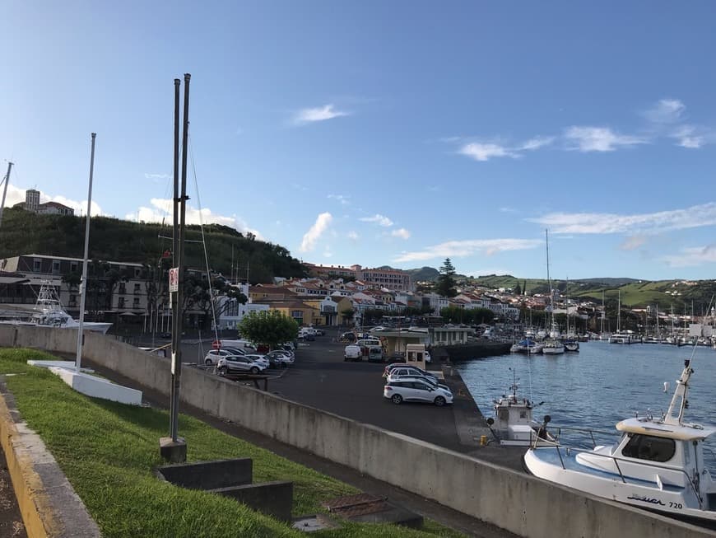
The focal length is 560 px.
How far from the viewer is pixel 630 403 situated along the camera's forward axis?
148ft

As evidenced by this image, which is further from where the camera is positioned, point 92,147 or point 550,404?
point 550,404

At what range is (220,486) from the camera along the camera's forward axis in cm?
767

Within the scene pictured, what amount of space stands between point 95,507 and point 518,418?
901 inches

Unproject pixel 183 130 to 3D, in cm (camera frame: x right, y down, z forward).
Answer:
(-297, -236, 956)

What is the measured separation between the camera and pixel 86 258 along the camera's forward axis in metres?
20.7

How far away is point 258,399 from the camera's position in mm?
16094

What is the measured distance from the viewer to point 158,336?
7069 cm

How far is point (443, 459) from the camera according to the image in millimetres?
10891

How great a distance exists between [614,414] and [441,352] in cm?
3675

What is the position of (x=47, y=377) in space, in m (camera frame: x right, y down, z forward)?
(-8.03, 2.81, 14.49)

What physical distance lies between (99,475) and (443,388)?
83.1 ft

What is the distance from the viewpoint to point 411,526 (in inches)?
332

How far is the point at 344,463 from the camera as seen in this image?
1322cm

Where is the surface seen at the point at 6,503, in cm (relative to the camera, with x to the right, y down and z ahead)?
(-398, 266, 635)

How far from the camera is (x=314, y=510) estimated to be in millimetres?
8406

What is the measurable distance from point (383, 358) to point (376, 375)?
13237mm

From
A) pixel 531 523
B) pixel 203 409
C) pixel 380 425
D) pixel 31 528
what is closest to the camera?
pixel 31 528

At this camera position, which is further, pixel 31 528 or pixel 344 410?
pixel 344 410

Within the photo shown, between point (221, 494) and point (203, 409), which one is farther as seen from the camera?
point (203, 409)

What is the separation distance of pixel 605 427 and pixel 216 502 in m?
34.6

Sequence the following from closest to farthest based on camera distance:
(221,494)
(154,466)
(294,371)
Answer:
(221,494) → (154,466) → (294,371)

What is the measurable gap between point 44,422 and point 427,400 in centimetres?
2245
